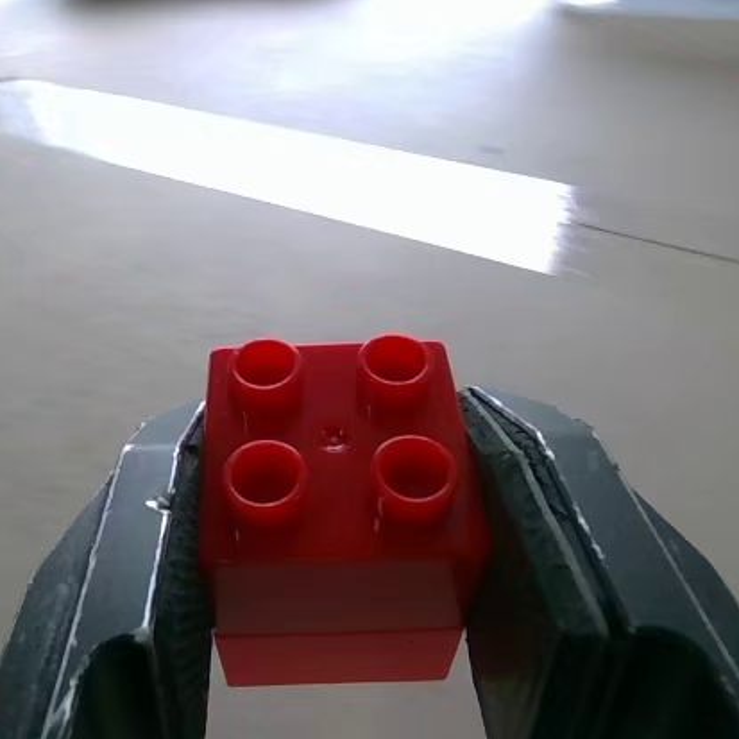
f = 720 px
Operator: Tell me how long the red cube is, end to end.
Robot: approximately 4.2 cm
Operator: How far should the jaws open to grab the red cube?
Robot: approximately 2.9 cm
